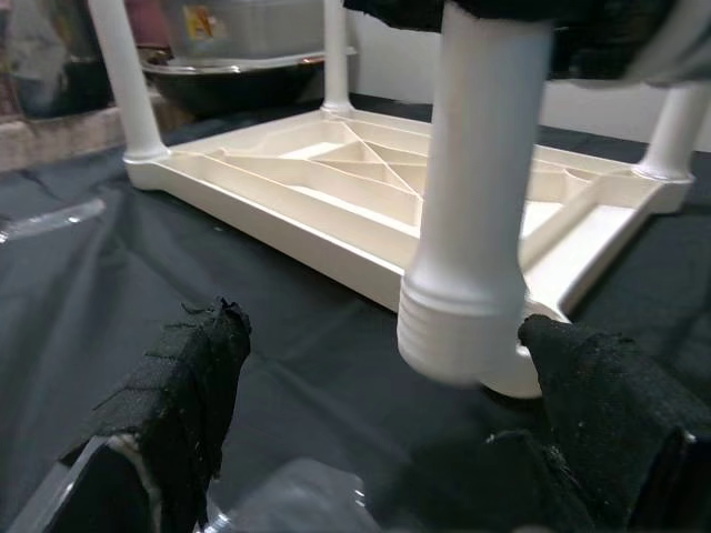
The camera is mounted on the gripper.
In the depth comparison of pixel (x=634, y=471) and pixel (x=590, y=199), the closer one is pixel (x=634, y=471).
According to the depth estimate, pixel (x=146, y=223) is 479 millimetres from the camera.
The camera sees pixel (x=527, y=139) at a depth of 138 millimetres.
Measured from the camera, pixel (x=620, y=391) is 70 millimetres away.
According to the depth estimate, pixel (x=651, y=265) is 387 millimetres from the camera.
